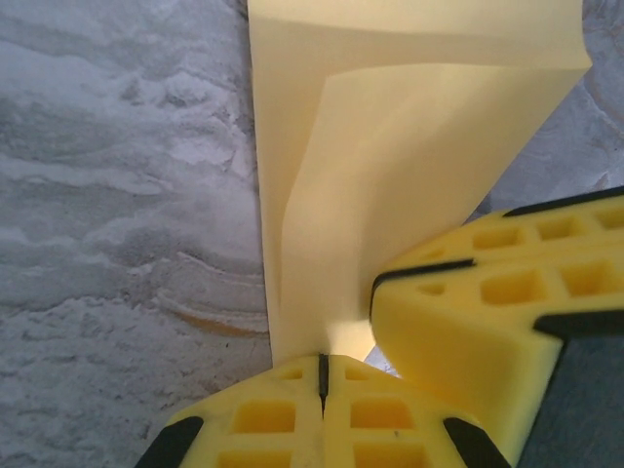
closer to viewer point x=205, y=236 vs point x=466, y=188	point x=205, y=236
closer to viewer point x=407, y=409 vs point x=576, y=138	point x=407, y=409
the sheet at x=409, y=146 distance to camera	8.2 centimetres
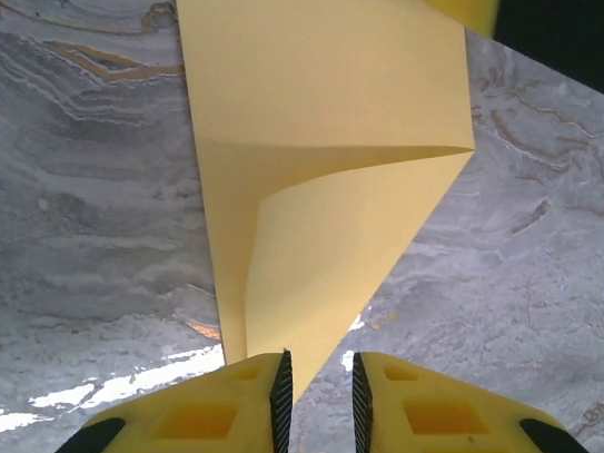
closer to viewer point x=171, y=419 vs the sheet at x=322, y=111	point x=171, y=419
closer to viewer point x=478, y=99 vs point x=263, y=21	point x=263, y=21
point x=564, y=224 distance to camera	19.2 centimetres
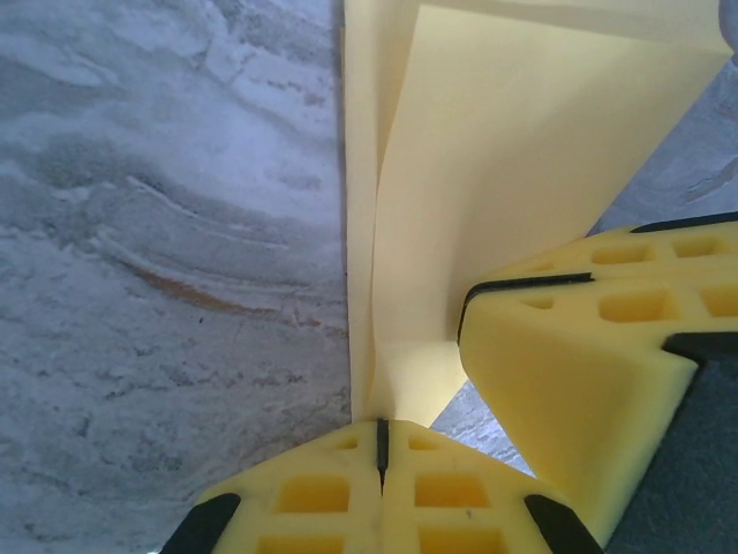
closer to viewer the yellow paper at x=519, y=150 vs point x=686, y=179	the yellow paper at x=519, y=150
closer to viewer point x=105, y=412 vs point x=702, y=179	point x=105, y=412
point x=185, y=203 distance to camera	6.4 centimetres
